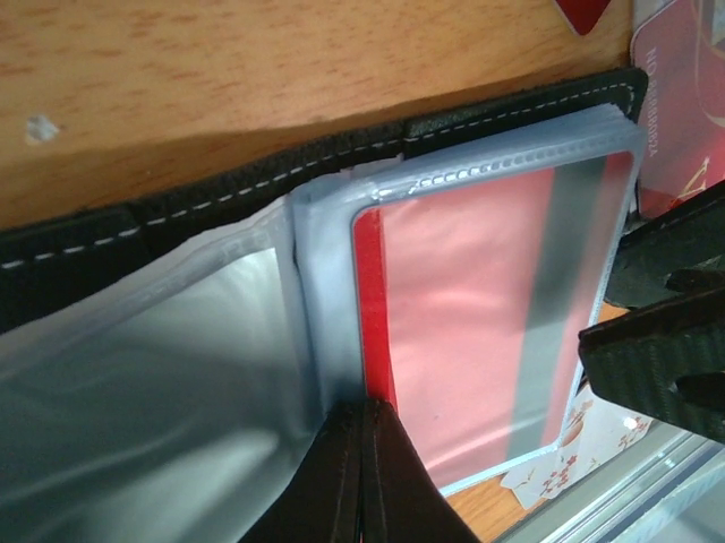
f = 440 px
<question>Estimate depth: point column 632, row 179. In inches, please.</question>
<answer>Depth: 3.3 in.</answer>
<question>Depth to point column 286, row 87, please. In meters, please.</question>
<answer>About 0.062 m.</answer>
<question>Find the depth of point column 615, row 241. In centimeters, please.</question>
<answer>9.1 cm from the camera.</answer>
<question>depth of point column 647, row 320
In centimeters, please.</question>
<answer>Roughly 7.6 cm from the viewpoint.</answer>
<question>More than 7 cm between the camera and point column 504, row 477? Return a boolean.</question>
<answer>true</answer>
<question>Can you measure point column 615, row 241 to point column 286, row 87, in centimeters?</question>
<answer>About 7.2 cm.</answer>
